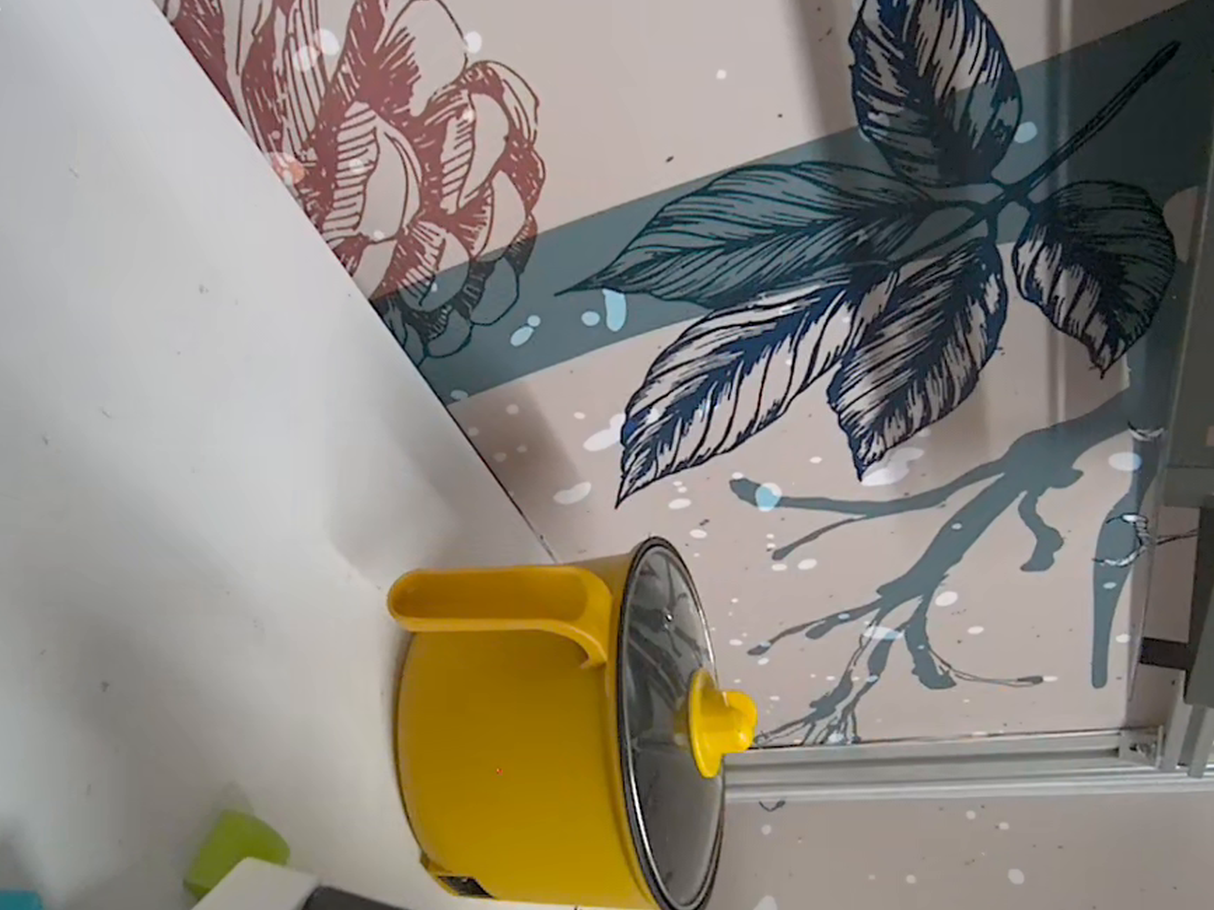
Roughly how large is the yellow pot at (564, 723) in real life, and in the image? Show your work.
True span ≈ 17.0 cm
Edges: (397, 746), (755, 726)
Apparent span = √((755 − 397)² + (746 − 726)²) = 359 px
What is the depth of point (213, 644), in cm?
35.7
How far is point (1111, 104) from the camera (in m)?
0.407
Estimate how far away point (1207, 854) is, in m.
0.787
